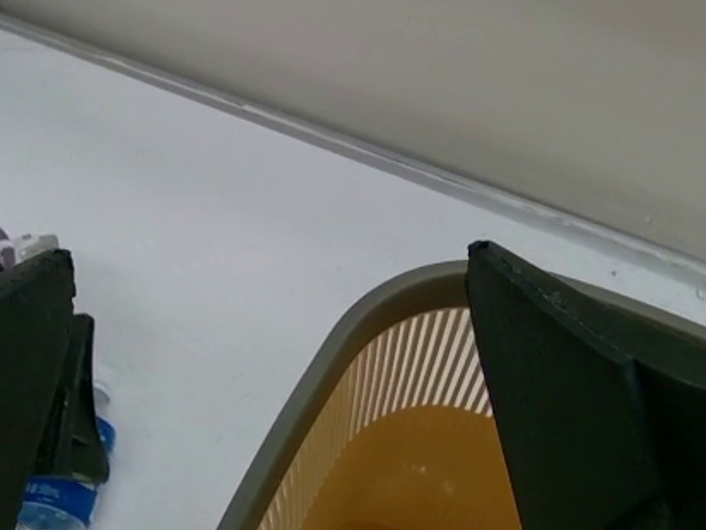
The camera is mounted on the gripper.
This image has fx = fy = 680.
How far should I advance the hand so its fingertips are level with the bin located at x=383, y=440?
That'd be 1.4 in.
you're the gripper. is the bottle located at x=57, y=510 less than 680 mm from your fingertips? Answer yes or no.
Yes
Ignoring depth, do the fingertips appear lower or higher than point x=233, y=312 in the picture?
In the picture, the fingertips appear higher than point x=233, y=312.
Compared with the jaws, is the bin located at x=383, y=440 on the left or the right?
Looks like right.
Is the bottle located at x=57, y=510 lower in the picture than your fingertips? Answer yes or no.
Yes.
